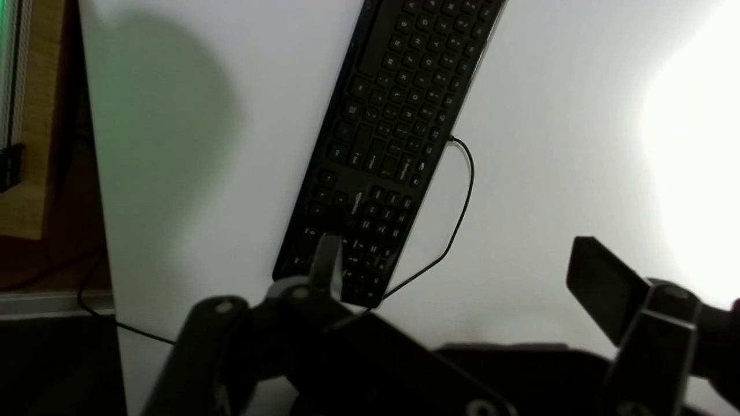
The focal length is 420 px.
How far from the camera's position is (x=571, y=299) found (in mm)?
632

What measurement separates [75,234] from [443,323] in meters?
1.180

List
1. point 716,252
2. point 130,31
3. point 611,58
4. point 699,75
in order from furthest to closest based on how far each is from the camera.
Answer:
point 716,252 → point 699,75 → point 611,58 → point 130,31

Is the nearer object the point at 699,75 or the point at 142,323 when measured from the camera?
the point at 142,323

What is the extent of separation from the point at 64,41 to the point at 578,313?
0.714m

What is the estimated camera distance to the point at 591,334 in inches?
26.35

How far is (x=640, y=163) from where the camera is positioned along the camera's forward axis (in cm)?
57.6

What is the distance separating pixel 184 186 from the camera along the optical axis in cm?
43.5

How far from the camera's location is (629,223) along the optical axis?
0.608 meters

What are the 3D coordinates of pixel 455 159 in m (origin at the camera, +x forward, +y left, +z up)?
(0.503, -0.098, 0.060)

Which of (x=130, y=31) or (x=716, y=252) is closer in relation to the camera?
(x=130, y=31)

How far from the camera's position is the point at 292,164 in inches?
17.93

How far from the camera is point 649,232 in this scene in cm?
62.4

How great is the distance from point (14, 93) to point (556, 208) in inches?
23.46

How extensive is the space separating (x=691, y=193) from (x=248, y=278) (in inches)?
24.79

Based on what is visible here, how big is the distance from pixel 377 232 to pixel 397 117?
13.2 cm

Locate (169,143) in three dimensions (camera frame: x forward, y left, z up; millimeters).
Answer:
(418, 201, 65)

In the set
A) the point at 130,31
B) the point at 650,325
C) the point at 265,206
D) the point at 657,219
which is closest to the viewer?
the point at 650,325

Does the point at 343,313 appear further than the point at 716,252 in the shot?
No

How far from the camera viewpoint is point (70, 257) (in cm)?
127.5

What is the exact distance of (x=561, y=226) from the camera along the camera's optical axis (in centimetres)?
57.8

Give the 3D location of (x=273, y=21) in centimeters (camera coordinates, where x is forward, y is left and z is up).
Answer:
(40.4, 9.5, 18.0)

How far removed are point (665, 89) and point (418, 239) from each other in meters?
0.373
